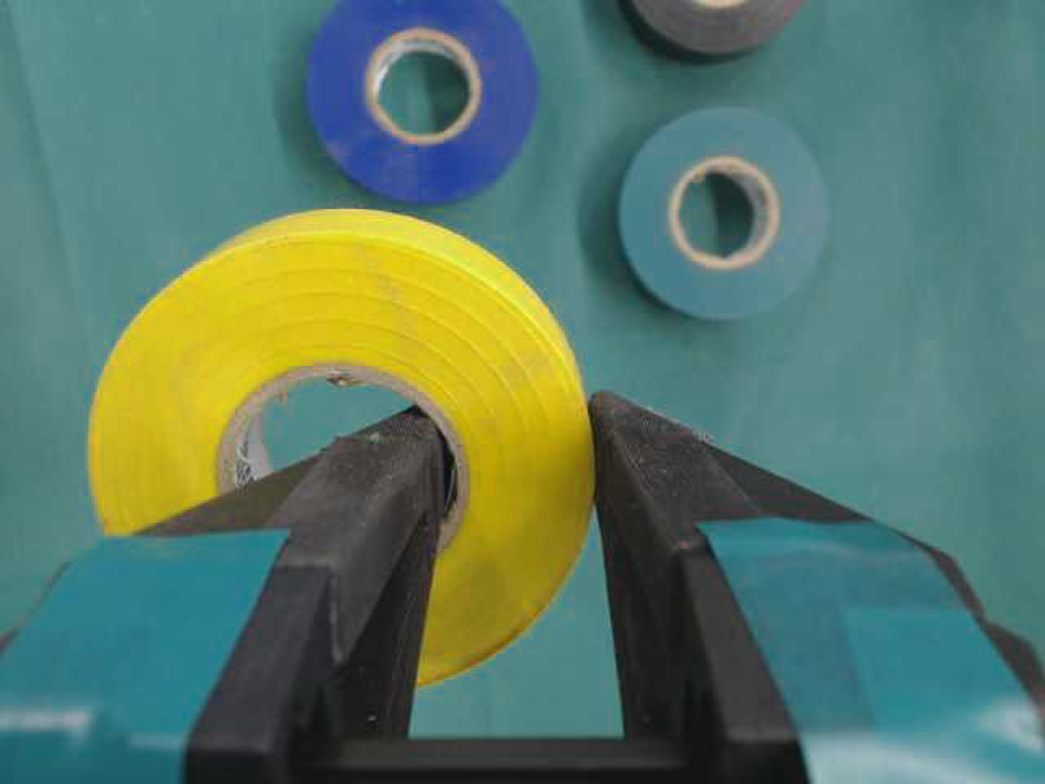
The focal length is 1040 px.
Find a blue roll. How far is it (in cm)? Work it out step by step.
Pixel: (412, 167)
Edges: (309, 102), (536, 102)
Size in the image = 536 - 309 = 227 px
Physical size ≈ 7.4 cm
Depth = focal length · physical size / size in the image = 1040 · 7.4 / 227 = 33.9 cm
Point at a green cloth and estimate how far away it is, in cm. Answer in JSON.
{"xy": [157, 138], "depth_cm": 35.1}
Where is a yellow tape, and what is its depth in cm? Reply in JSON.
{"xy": [379, 293], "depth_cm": 13.8}
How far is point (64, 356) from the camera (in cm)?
35.5
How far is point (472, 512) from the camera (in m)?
0.15
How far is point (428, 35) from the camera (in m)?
0.34
